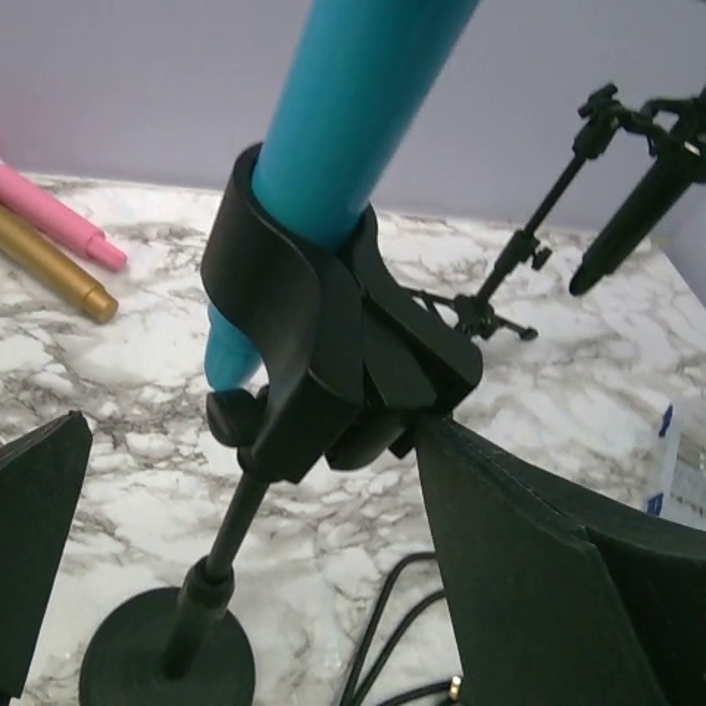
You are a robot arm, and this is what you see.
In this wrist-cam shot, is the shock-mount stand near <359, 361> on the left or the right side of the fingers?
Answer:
The lateral correction needed for the shock-mount stand near <359, 361> is to the right.
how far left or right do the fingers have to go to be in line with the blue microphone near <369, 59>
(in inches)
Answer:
The lateral shift required before the jaws line up with the blue microphone near <369, 59> is 1.0 in right.
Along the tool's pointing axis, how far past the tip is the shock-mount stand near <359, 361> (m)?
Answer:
Moving straight along its axis, the tool tip reaches the level of the shock-mount stand near <359, 361> after 0.006 m.
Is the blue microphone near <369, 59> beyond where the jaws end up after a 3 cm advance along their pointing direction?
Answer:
yes
